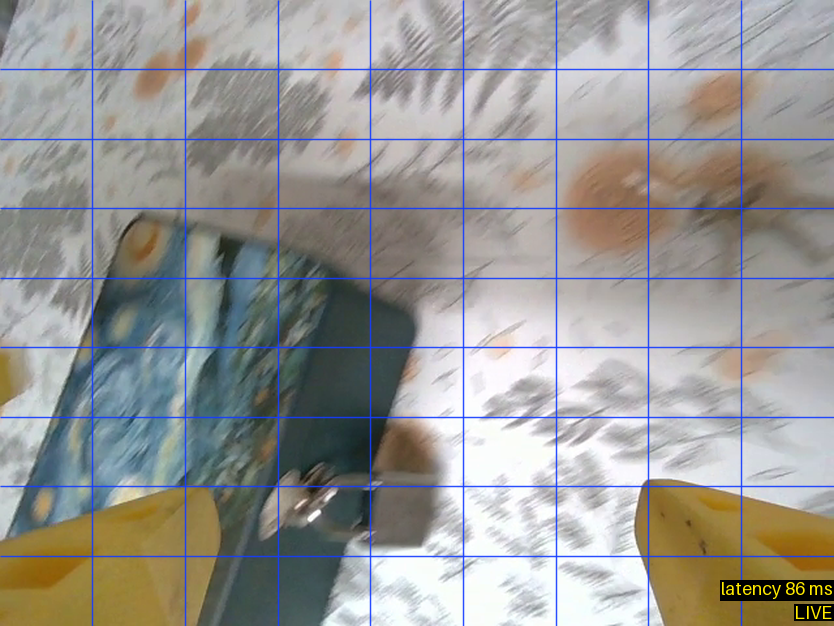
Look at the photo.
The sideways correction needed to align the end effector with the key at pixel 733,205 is 12 centimeters to the right.
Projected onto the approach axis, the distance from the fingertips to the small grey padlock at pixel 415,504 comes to 9 centimeters.
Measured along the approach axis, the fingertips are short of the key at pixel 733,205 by 12 centimeters.
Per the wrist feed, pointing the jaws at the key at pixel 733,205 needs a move up.
